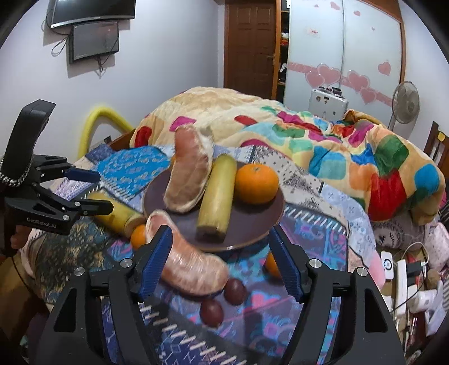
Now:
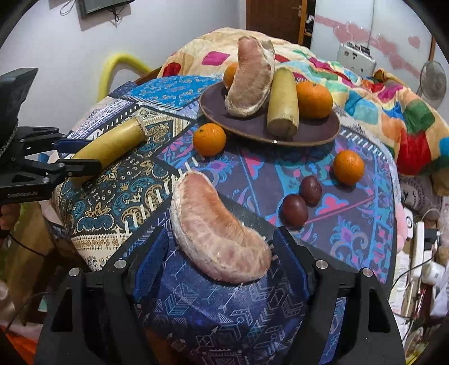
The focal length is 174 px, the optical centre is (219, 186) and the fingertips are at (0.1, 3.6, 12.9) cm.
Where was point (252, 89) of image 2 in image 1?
[189, 185]
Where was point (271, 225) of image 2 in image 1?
[191, 322]
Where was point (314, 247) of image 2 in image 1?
[232, 342]
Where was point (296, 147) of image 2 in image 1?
[224, 250]
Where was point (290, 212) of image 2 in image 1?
[205, 315]
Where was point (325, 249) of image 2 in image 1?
[243, 343]
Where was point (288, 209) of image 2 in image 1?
[204, 312]
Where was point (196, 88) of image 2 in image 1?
[150, 170]
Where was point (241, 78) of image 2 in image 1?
[177, 174]
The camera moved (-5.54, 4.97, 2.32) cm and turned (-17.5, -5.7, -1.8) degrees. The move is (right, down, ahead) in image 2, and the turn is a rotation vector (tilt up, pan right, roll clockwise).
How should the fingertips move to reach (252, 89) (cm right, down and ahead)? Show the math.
In image 1: (189, 185)
Lens distortion: too large to triangulate
Depth ≈ 18.3 cm
Right of the camera ≈ 4.0 cm
Down from the camera ≈ -11.5 cm
Offset = (right, down, depth) - fingertips = (4.0, -11.5, 18.3) - (0.1, 3.6, 12.9) = (3.9, -15.1, 5.4) cm
Between the fingers? no
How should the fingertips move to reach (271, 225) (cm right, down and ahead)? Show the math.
In image 1: (191, 322)
Lens distortion: too large to triangulate
Depth ≈ 13.0 cm
Right of the camera ≈ 4.1 cm
Down from the camera ≈ 3.1 cm
Offset = (right, down, depth) - fingertips = (4.1, 3.1, 13.0) - (0.1, 3.6, 12.9) = (4.0, -0.5, 0.1) cm
Between the fingers? maybe
